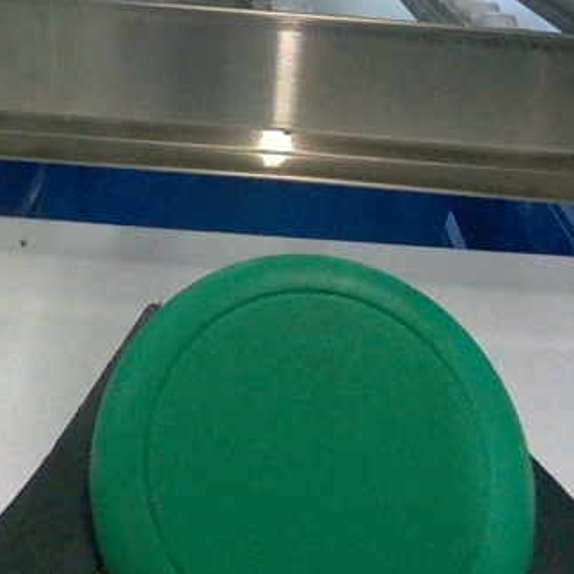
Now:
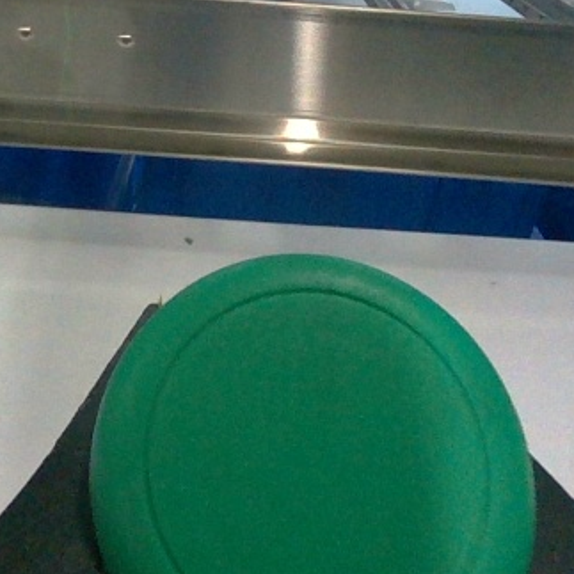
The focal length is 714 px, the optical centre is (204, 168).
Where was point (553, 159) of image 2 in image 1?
[376, 161]
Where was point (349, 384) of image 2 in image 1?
on the gripper
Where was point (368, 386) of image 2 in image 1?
on the gripper
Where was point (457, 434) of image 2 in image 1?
on the gripper
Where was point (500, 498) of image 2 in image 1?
on the gripper
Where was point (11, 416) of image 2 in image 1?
out of view
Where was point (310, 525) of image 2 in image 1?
on the gripper
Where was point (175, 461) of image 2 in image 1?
on the gripper
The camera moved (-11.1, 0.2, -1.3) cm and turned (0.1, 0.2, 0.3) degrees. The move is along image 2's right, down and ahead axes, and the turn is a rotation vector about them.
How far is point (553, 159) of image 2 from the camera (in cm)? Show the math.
Match in image 1: (376, 161)
Lens distortion: small
With the camera's turn undone = (376, 161) rotated by (-0.1, -0.2, -0.3) degrees = (373, 161)
Parallax in x = 373 - 553 = -180 px
Pixels from centre = 373 - 204 = 169 px
Depth = (focal length × move right - pixels from centre × move ahead) / parallax = (714 × (-11.1) - 169 × (-1.3)) / (-180) = (-7925.4 - (-219.7)) / (-180) = -7705.7 / (-180) = 42.8 cm
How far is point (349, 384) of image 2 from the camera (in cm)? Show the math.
Match in image 1: it moves with the camera, so can't triangulate
Depth by eye ≈ 6.6 cm
